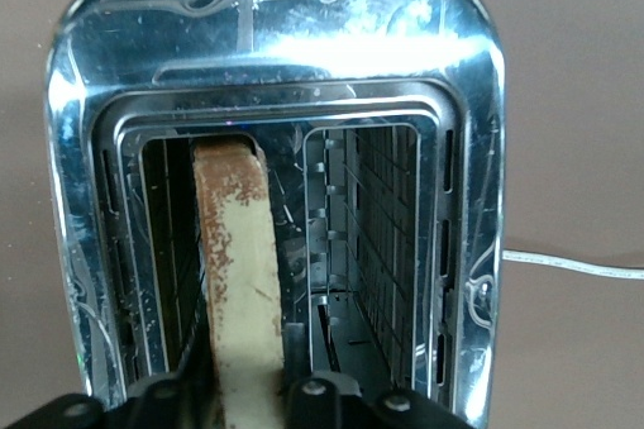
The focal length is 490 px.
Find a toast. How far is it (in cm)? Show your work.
Location: (237, 260)
Edge pixels: (208, 311), (280, 304)
Size in the image = √((280 − 208)² + (311 − 304)²) = 72 px
True size ≈ 1.9 cm
Distance = focal length × true size / size in the image = 490 × 1.9 / 72 = 12.9 cm
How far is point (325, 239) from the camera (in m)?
0.26
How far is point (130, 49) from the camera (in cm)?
14.2
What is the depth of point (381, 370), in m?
0.22
